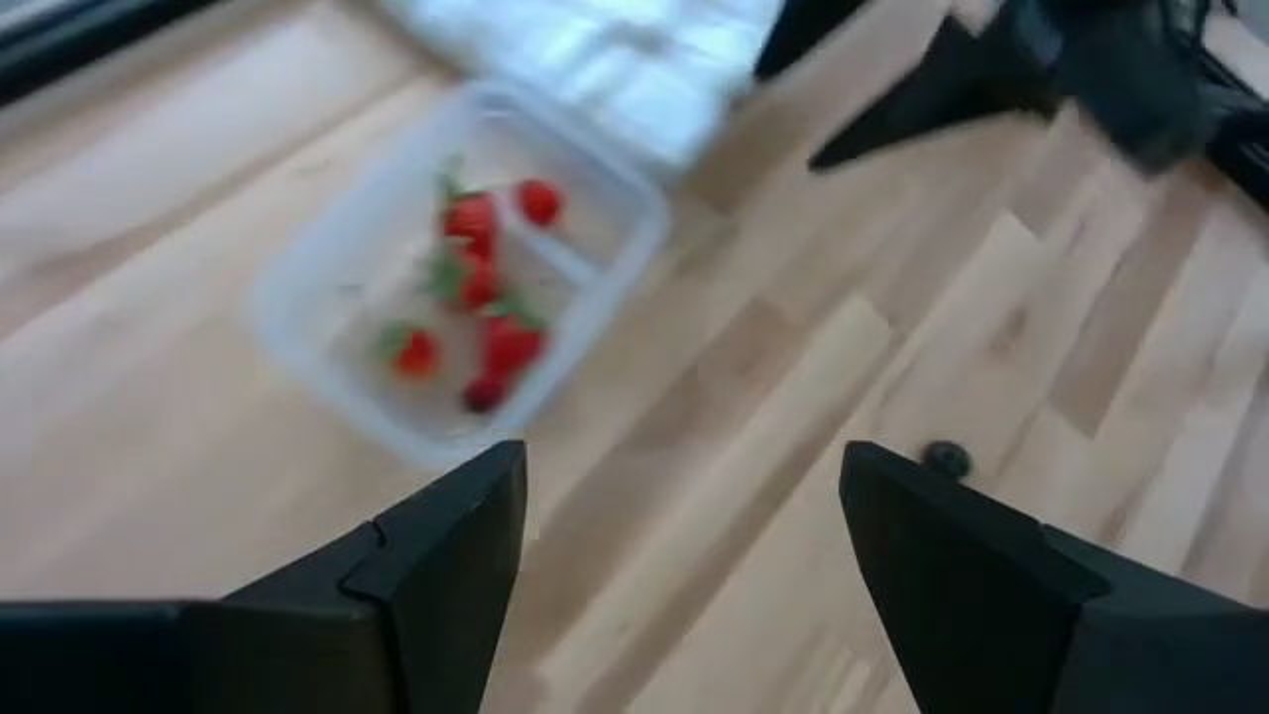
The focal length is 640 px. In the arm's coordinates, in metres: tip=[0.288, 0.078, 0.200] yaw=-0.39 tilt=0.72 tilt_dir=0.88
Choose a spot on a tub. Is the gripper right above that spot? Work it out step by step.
Tub: at (353, 284)
Spot straight below the gripper: (550, 546)
Error right in the image: about -0.103 m
Error up in the image: about 0.124 m
Image right, in the arm's axes = (cos(yaw), sin(yaw)) = (cos(-0.39), sin(-0.39)) = (0.925, -0.380)
Image up, in the arm's axes = (-sin(yaw), cos(yaw)) = (0.380, 0.925)
Move = error right * image right + error up * image up = -0.103 * (0.925, -0.380) + 0.124 * (0.380, 0.925) = (-0.048, 0.154) m
Goal = tip + move = (0.288, 0.078) + (-0.048, 0.154) = (0.240, 0.232) m
Length of the move = sqrt((-0.048)^2 + 0.154^2) = 0.161 m
Lined up (within 0.02 m)? 0.161 >= 0.02, so no
